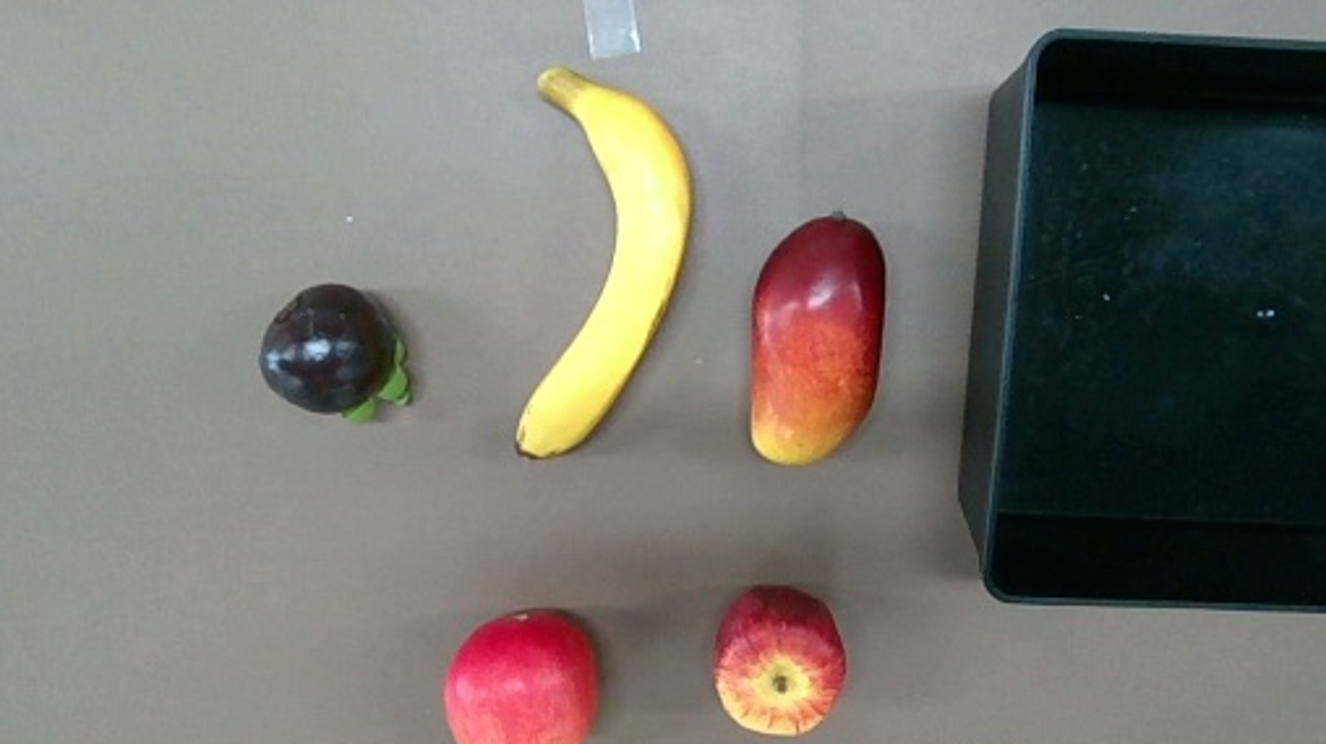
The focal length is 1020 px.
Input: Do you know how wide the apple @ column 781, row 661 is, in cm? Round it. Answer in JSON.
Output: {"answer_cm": 6}
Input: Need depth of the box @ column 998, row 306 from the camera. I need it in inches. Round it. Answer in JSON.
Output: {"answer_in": 17}
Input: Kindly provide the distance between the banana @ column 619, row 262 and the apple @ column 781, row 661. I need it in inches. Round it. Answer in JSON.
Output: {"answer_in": 8}
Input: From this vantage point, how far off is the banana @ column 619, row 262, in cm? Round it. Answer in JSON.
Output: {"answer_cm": 48}
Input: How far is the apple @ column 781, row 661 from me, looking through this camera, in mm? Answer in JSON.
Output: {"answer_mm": 486}
